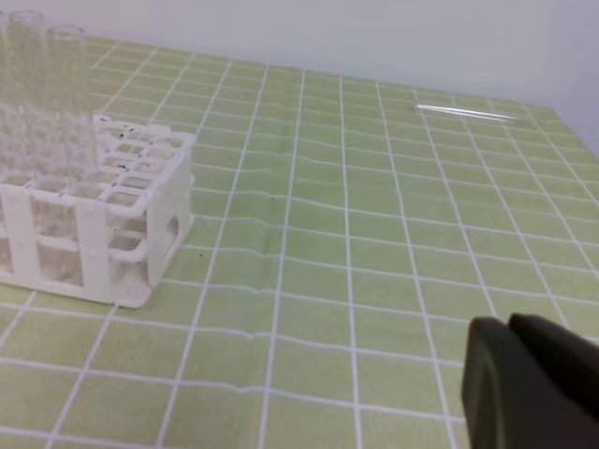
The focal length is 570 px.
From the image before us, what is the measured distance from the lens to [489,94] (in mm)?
722

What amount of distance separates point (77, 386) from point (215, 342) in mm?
72

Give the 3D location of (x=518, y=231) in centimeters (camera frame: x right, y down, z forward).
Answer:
(18.1, -0.7, 45.2)

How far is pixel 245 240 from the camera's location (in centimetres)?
39.4

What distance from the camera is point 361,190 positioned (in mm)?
476

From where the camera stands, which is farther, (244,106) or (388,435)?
(244,106)

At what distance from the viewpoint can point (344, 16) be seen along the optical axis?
0.686 meters

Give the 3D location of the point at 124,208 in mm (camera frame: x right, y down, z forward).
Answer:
(-85, -17, 296)

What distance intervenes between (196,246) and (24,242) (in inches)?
4.18

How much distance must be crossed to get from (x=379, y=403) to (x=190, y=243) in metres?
0.167

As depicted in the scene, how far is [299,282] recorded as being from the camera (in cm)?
36.4

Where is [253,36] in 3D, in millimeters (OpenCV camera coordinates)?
(-46, -257, 716)

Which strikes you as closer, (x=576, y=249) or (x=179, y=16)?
(x=576, y=249)

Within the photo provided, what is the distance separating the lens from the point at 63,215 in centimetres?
30.4

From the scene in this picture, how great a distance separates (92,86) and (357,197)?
0.312 m

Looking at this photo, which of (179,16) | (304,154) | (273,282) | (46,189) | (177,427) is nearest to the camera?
(177,427)

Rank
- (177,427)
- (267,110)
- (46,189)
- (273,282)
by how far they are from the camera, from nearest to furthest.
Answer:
(177,427), (46,189), (273,282), (267,110)

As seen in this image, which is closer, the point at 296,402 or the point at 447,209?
the point at 296,402

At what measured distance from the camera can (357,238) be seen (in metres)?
0.414

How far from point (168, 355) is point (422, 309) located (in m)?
0.158

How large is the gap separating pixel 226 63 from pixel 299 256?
1.325ft

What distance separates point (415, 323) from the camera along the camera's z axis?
345mm

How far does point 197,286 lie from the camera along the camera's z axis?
34.8cm
